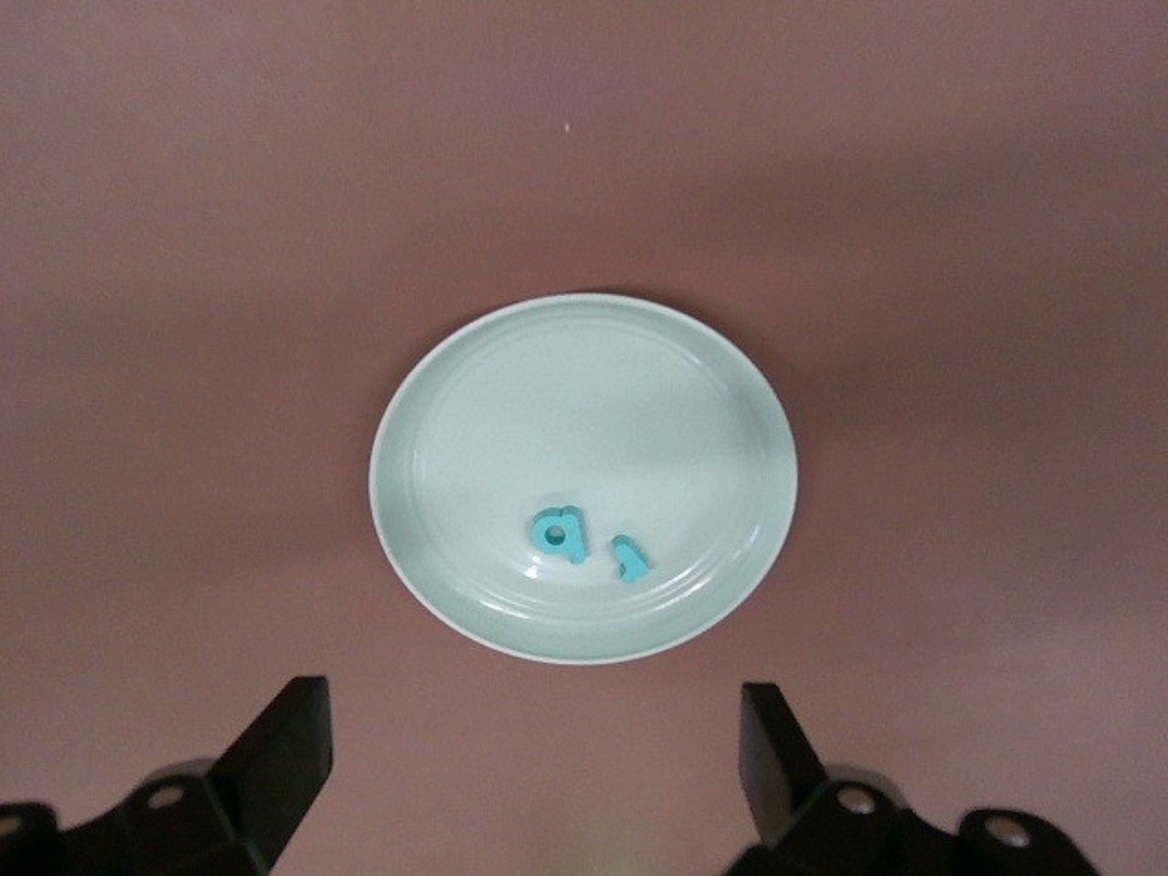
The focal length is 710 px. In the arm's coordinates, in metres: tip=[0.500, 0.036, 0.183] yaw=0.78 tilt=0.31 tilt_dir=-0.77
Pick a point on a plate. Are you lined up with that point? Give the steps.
Plate: at (597, 411)
Spot straight below the gripper: (557, 406)
Gap right in the image: about 0.018 m
Gap up in the image: about -0.004 m
Image right, in the arm's axes = (cos(yaw), sin(yaw)) = (cos(0.78), sin(0.78)) = (0.711, 0.703)
Image up, in the arm's axes = (-sin(yaw), cos(yaw)) = (-0.703, 0.711)
Move = gap right * image right + gap up * image up = 0.018 * (0.711, 0.703) + (-0.004) * (-0.703, 0.711) = (0.016, 0.010) m
Target = tip + move = (0.500, 0.036) + (0.016, 0.010) = (0.516, 0.046) m
Distance to move = sqrt(0.016^2 + 0.010^2) = 0.019 m
Lined up (within 0.02 m)? 0.019 < 0.02, so yes
